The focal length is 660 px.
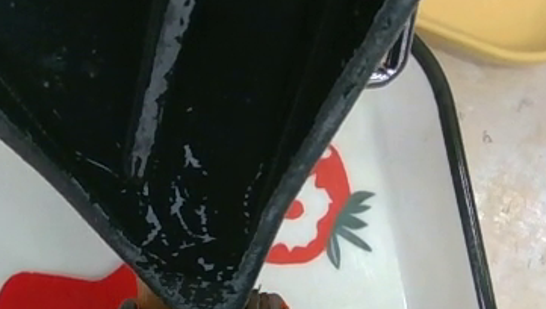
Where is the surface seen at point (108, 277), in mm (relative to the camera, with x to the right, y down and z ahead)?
(-53, 40, 203)

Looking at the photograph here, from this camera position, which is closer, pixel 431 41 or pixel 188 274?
pixel 188 274

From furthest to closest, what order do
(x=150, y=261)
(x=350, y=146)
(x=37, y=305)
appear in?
(x=350, y=146) > (x=37, y=305) > (x=150, y=261)

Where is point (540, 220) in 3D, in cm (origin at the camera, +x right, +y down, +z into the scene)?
(8.9, 2.3, 22.7)

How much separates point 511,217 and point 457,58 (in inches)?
2.26

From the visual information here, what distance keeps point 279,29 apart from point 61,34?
27mm

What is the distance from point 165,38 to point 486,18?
0.18 meters

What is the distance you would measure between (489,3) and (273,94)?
6.77 inches

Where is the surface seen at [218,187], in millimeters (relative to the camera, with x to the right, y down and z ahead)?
(-8, 5, 98)

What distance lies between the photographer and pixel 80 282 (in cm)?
20.2

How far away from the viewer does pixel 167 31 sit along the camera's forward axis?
0.08 meters

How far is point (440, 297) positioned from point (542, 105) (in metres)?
0.08

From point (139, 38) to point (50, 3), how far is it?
0.01 m

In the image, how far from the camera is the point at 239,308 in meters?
0.11

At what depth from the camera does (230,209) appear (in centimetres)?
10.0

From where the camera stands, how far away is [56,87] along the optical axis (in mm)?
86

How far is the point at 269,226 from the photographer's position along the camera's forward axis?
0.335ft

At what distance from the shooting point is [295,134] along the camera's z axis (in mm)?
90

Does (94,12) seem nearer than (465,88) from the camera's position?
Yes

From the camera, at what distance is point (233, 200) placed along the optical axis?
3.90 inches

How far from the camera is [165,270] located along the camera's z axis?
104 millimetres

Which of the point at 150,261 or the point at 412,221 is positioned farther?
the point at 412,221

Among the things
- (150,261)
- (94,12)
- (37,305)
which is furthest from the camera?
(37,305)
